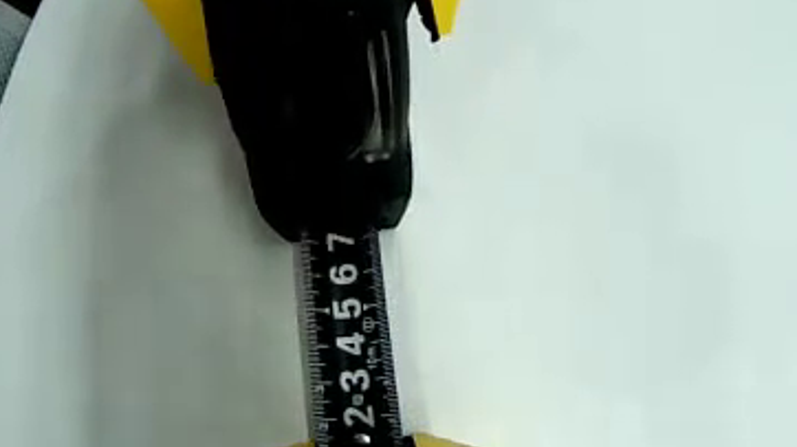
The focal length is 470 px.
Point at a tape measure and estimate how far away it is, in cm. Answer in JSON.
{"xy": [355, 419], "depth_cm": 11.5}
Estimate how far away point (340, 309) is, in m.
0.12
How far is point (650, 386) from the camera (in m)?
0.12
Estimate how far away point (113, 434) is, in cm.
12.7
